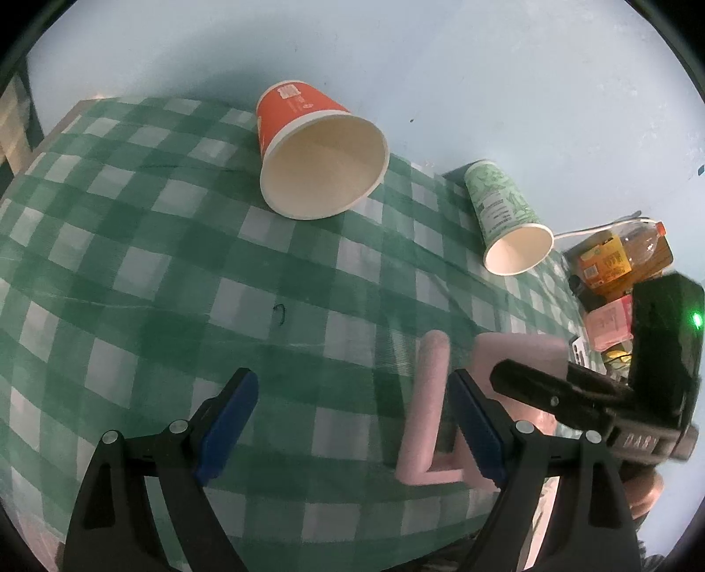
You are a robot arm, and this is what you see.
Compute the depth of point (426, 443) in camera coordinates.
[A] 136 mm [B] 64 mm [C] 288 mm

A

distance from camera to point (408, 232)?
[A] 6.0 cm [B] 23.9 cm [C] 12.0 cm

B

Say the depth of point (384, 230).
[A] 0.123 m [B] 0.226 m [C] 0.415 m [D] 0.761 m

B

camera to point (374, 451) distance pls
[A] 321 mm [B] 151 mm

B

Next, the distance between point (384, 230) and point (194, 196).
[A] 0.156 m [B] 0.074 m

A

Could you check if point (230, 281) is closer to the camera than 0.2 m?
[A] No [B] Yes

B

